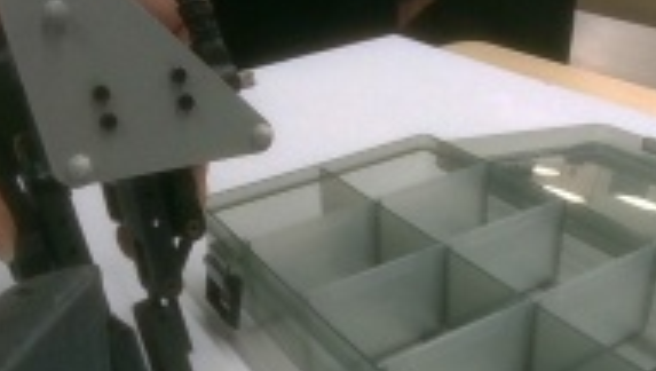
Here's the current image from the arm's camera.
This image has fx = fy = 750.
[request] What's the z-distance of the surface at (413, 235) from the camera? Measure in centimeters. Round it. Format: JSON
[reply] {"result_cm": 31}
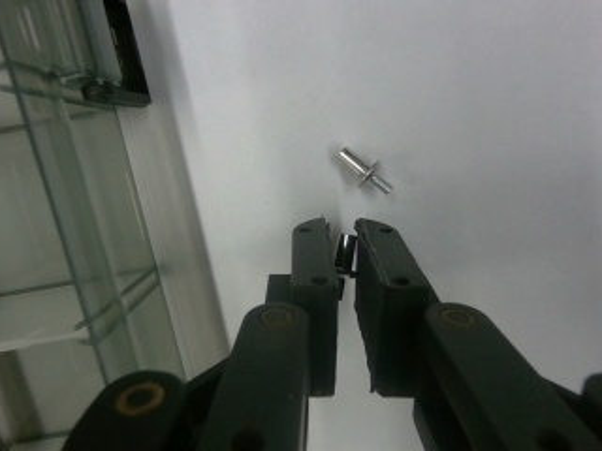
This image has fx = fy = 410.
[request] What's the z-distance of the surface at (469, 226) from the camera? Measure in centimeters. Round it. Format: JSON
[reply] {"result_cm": 12}
